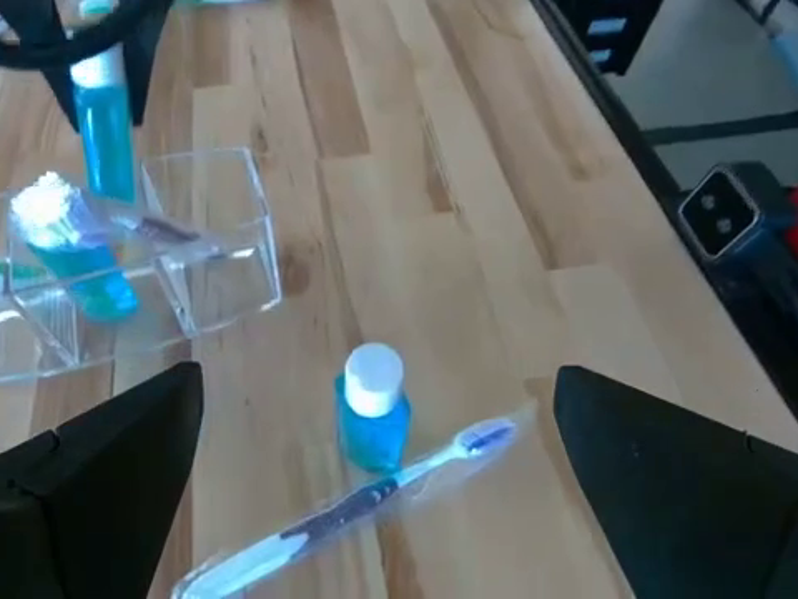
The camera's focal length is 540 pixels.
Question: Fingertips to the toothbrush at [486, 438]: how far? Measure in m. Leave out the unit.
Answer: 0.191

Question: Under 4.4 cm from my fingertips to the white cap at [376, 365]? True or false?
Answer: False

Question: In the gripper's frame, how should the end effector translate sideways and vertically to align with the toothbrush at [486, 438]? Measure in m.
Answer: right by 0.071; down by 0.106

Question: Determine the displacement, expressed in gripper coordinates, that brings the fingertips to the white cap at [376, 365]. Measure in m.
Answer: right by 0.008; down by 0.039; forward by 0.093

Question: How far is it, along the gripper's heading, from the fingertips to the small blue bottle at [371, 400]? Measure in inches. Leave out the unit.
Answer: 3.4

